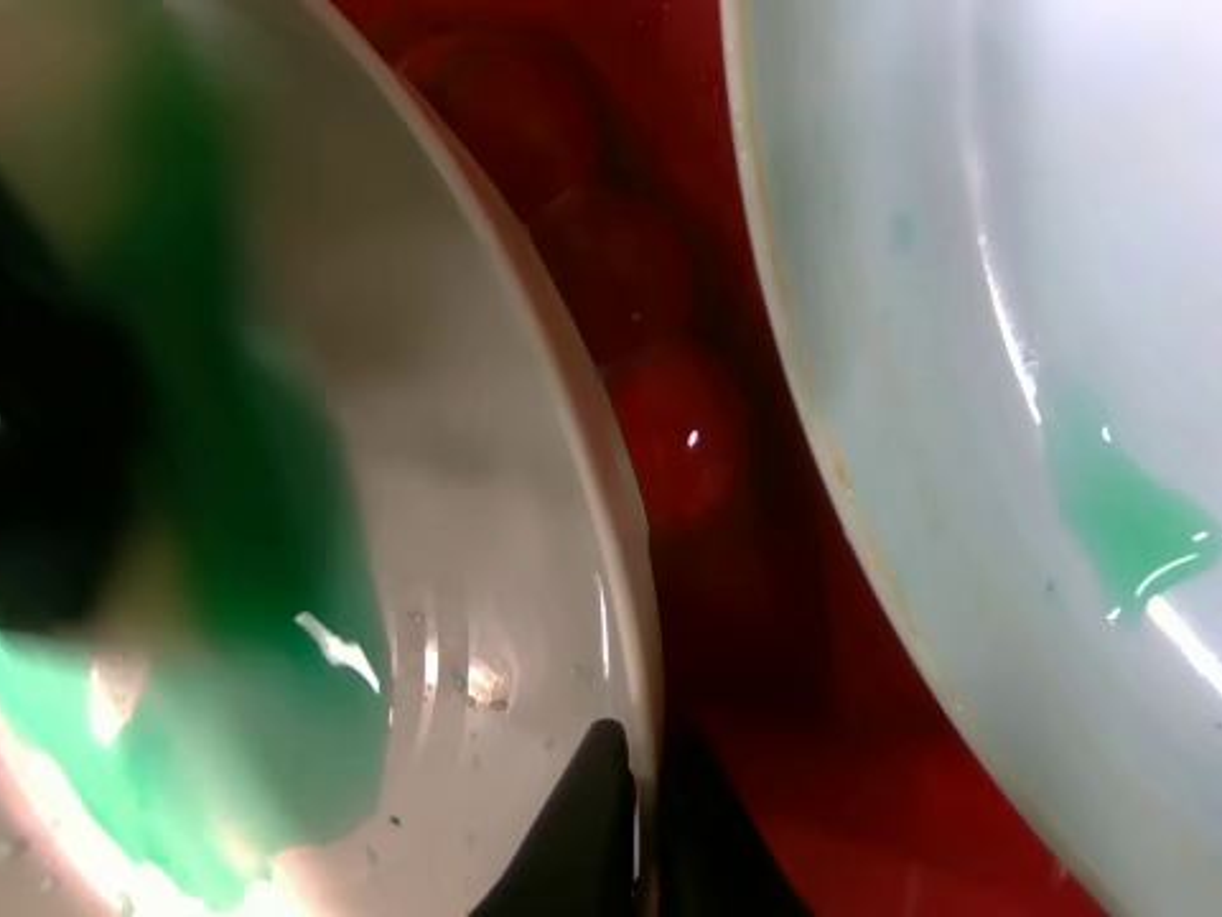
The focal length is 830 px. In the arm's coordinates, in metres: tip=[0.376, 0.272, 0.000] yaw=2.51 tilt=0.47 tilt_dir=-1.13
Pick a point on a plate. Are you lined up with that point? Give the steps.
Plate: pixel (1106, 202)
Where the gripper would land: (657, 740)
Offset right in the picture ≈ 0.042 m
Offset up in the picture ≈ 0.060 m
Picture right, in the arm's axes = (cos(yaw), sin(yaw)) = (cos(2.51), sin(2.51)) = (-0.807, 0.590)
Picture up, in the arm's axes = (-sin(yaw), cos(yaw)) = (-0.590, -0.807)
Move = offset right · picture right + offset up · picture up = 0.042 · (-0.807, 0.590) + 0.060 · (-0.590, -0.807) = (-0.069, -0.024) m
Goal = tip + move = (0.376, 0.272) + (-0.069, -0.024) = (0.307, 0.248) m
Distance to move = √((-0.069)² + (-0.024)²) = 0.073 m
Lined up (within 0.02 m)? 0.073 ≥ 0.02, so no
